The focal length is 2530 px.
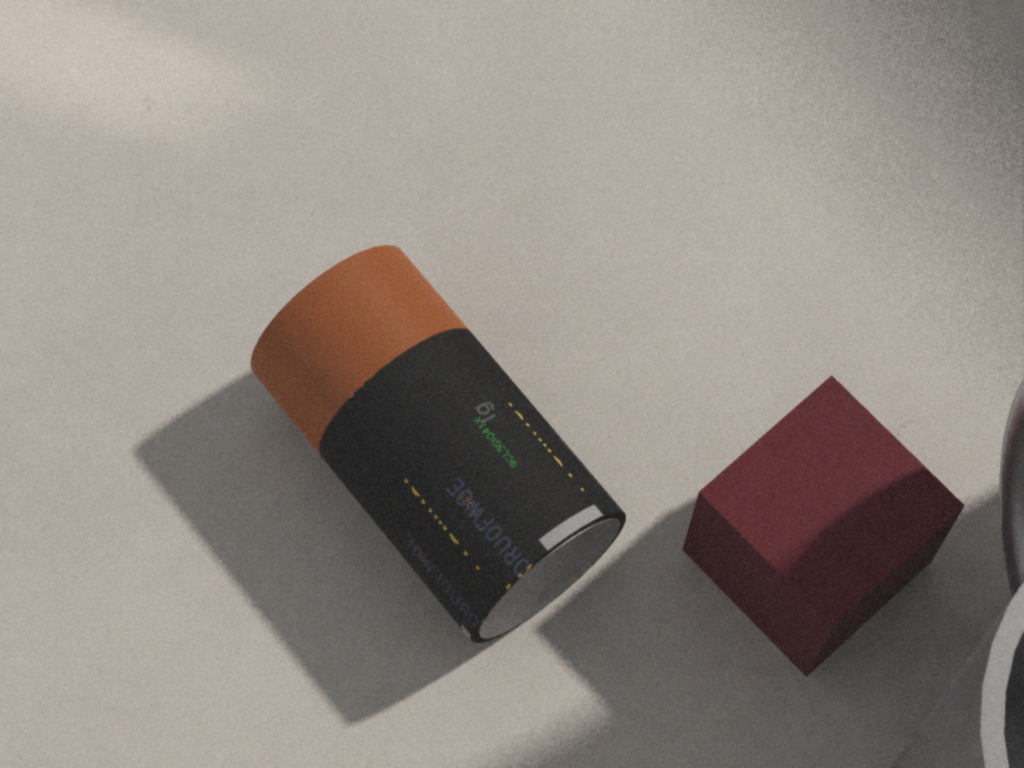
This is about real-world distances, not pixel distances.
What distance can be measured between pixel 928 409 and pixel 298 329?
0.373 ft

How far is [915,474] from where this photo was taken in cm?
41.0

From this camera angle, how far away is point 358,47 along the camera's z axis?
0.471 meters

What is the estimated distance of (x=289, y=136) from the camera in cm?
46.3

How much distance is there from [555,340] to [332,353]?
0.170ft

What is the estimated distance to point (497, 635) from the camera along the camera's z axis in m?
0.423

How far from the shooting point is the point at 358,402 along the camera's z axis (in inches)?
16.22

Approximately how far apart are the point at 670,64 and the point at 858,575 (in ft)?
0.379

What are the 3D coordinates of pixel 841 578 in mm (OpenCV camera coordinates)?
(53, 31, 403)

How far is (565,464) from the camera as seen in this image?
1.349 feet

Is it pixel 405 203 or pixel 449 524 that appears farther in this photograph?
pixel 405 203

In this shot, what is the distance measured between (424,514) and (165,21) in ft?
0.395

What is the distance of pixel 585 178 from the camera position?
0.462 meters

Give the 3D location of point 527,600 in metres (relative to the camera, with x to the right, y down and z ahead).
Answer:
(0.003, 0.036, 0.417)

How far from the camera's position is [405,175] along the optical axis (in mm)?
461

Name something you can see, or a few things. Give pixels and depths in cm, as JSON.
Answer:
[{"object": "block", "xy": [819, 524], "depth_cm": 40.6}]

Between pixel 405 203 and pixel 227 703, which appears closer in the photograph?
pixel 227 703

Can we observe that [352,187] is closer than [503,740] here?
No
